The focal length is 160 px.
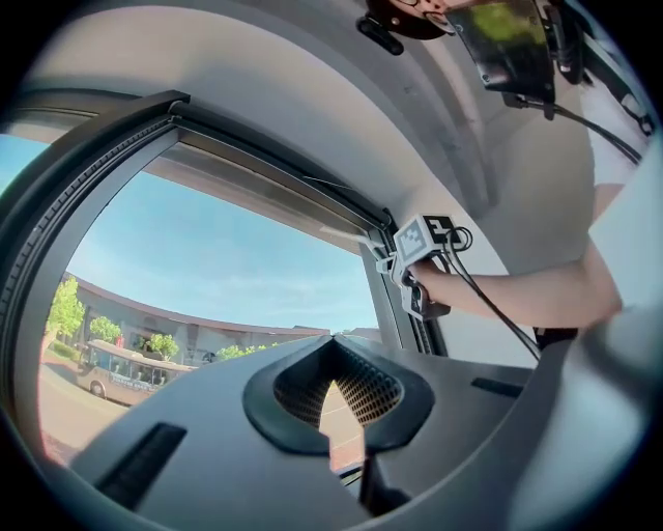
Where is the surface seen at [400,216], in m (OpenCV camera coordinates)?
(0.304, -0.205, 0.640)

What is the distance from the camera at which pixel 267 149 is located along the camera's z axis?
0.332 meters

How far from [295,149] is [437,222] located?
47.3 cm

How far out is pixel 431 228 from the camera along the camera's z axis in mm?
197

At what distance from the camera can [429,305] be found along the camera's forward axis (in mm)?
233

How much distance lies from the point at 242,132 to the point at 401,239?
0.441m

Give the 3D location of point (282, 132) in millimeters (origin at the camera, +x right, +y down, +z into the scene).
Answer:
(-149, -397, 383)

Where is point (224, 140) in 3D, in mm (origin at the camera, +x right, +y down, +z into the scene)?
(-253, -289, 270)

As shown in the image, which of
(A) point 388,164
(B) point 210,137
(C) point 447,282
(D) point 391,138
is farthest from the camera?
(A) point 388,164

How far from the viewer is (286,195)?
1.632 ft

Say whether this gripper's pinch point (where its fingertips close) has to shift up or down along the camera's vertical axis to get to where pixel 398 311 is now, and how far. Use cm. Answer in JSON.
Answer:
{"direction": "down", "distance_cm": 10.3}

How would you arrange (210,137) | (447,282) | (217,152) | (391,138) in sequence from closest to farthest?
(447,282) → (210,137) → (217,152) → (391,138)

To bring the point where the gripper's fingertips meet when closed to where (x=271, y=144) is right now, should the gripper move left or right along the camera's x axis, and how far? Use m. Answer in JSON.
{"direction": "left", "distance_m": 0.163}

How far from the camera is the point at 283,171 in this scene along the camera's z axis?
0.364 metres

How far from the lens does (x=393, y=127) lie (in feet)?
1.258

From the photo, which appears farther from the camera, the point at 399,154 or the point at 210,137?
the point at 399,154

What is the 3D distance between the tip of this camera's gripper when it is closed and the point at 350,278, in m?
0.485

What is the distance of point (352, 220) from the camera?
57.6 centimetres

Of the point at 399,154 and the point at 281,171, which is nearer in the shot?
the point at 281,171

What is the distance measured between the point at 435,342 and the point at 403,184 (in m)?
0.587

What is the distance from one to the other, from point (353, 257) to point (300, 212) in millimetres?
275

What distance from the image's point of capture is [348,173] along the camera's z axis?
0.526 meters

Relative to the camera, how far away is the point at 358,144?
43.7 centimetres

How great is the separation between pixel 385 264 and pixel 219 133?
1.631 feet

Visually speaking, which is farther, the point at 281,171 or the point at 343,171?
the point at 343,171

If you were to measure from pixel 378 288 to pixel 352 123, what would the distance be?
1.830ft

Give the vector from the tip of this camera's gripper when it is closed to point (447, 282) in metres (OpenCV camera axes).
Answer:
(0.171, -0.023, 0.099)
